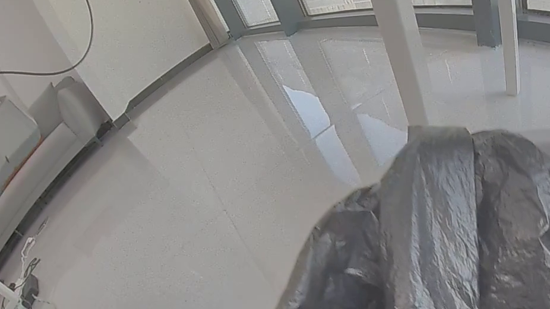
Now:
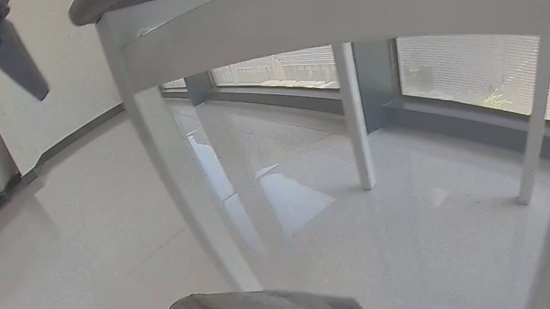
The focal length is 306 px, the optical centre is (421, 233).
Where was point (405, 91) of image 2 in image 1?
[530, 5]
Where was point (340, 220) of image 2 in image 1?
[490, 123]
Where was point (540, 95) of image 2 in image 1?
out of view
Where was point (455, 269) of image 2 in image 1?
out of view
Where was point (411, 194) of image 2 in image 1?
out of view
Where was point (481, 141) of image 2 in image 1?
out of view
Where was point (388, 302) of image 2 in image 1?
out of view
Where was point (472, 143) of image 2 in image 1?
out of view
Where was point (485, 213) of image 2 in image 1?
out of view
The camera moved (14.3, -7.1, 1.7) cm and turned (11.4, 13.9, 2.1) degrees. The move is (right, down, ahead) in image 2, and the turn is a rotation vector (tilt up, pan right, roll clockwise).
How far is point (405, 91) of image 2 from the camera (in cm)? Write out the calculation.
In image 1: (530, 5)
Lens distortion: too large to triangulate
Depth ~ 89.6 cm
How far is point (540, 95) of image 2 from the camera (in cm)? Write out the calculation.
In image 1: out of view, so can't triangulate
Depth ~ 43.5 cm
